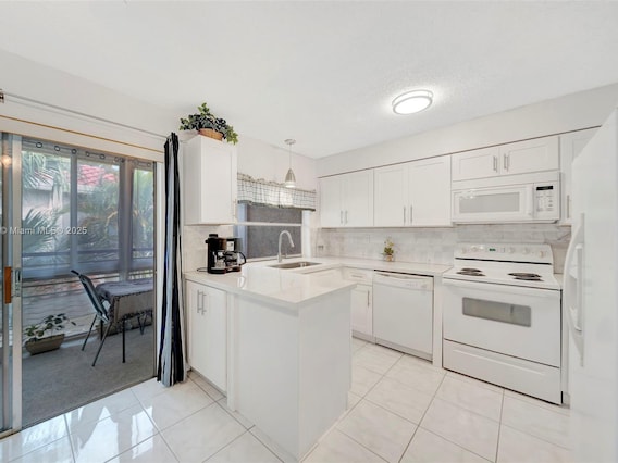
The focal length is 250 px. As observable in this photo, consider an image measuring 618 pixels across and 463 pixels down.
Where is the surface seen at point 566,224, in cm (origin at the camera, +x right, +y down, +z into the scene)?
(227, -6, 232)

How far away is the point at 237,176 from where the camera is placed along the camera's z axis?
2809 millimetres

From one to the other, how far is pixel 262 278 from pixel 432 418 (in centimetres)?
160

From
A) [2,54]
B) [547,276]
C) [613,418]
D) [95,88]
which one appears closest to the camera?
[613,418]

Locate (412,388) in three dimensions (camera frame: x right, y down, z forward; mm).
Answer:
(874, 1344, 2154)

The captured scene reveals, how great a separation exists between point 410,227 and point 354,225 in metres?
0.73

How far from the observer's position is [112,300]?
2.55 meters

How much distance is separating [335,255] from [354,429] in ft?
8.34

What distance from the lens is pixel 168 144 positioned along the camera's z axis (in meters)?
2.16

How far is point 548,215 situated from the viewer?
230 cm

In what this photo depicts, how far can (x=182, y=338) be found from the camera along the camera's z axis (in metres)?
2.16

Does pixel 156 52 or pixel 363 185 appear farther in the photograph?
pixel 363 185

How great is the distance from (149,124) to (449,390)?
11.4 feet

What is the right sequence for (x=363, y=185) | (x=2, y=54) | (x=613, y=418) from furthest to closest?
(x=363, y=185), (x=2, y=54), (x=613, y=418)

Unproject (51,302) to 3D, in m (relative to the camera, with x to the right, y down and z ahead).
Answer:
(-2.71, 0.75, 2.42)

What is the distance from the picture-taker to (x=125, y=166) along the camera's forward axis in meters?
2.93

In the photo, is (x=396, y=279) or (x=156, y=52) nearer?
(x=156, y=52)

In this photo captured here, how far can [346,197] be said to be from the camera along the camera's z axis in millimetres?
3629

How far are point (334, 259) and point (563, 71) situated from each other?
279cm

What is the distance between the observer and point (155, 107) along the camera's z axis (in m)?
2.16

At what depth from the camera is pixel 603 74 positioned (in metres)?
1.93

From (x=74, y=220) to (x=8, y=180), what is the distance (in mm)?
992

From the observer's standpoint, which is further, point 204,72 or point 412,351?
point 412,351
